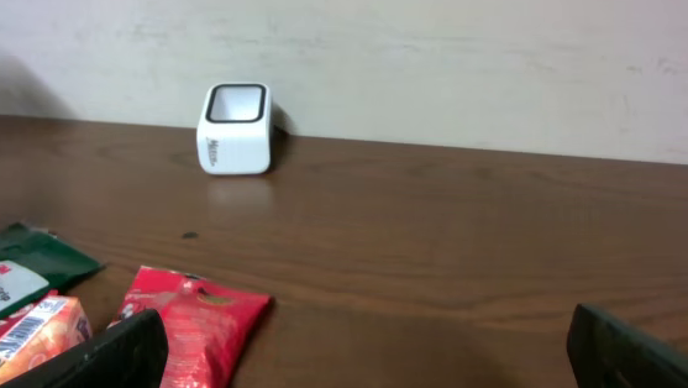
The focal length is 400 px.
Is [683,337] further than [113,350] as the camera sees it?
Yes

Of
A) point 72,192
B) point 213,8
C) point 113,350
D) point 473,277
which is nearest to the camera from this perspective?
point 113,350

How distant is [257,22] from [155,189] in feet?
0.859

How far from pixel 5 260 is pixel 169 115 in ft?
1.156

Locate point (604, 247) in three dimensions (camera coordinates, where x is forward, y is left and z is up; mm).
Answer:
(382, -258, -53)

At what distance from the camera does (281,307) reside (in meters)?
0.321

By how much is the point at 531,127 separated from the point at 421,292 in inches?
13.98

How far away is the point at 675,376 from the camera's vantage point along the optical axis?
0.063m

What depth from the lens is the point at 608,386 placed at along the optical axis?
81 mm

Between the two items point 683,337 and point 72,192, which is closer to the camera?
point 683,337

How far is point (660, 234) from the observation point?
15.83 inches

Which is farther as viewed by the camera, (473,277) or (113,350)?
(473,277)

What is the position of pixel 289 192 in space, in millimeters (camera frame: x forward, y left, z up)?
(477, 63, 2)

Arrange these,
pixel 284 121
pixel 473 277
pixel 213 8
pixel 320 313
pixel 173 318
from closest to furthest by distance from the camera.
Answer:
pixel 173 318, pixel 320 313, pixel 473 277, pixel 213 8, pixel 284 121

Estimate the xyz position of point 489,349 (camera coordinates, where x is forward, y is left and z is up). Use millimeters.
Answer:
(282, -105, -112)

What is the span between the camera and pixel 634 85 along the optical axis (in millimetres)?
514

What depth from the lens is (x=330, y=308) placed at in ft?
1.047

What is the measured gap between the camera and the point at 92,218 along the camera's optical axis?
43.2cm

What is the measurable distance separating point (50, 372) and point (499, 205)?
17.56 inches

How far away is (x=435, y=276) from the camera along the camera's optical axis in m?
0.351

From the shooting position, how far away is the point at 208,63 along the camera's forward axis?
59.5 cm

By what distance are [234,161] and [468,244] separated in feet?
0.960

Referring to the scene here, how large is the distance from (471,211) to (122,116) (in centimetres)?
57.0
